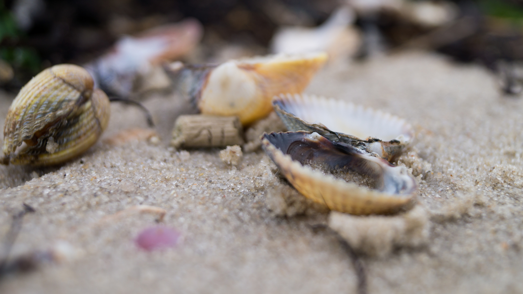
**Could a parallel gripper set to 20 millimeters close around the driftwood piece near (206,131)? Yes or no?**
yes

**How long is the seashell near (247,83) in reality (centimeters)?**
about 4.2 centimeters

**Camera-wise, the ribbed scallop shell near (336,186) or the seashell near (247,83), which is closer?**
the ribbed scallop shell

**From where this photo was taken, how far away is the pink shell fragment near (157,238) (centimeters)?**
about 6.9 centimeters

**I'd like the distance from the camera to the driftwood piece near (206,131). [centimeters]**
about 10.4 centimeters

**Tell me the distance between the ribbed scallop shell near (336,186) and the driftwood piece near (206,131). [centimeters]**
about 4.8 centimeters

